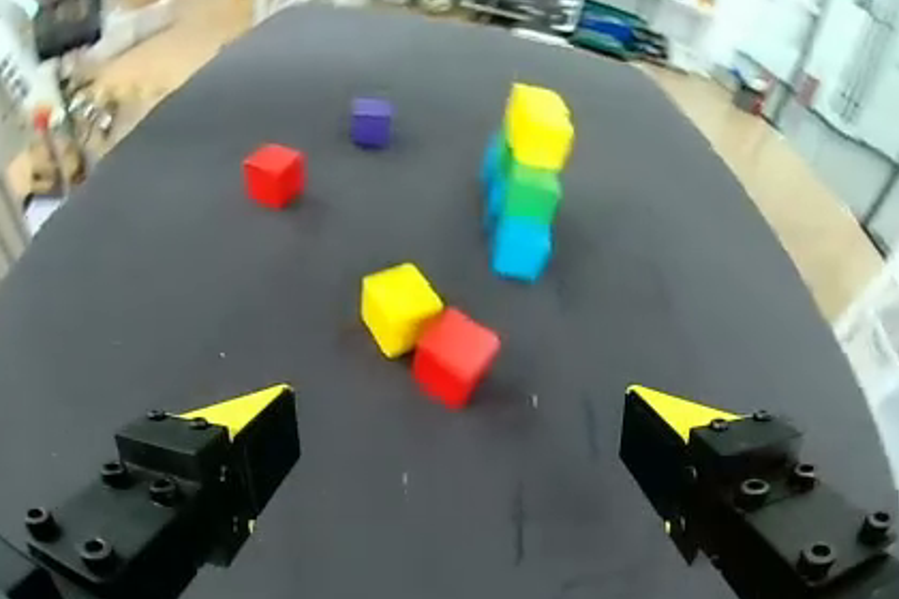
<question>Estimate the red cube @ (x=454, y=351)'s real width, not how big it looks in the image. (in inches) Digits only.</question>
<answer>1.3</answer>
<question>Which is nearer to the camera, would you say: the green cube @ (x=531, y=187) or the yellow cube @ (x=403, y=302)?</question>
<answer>yellow cube</answer>
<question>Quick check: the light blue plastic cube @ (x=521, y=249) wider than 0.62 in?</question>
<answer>Yes</answer>
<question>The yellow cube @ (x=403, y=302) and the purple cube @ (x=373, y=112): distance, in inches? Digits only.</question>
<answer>8.0</answer>
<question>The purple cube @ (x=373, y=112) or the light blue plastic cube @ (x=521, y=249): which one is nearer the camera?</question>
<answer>light blue plastic cube</answer>
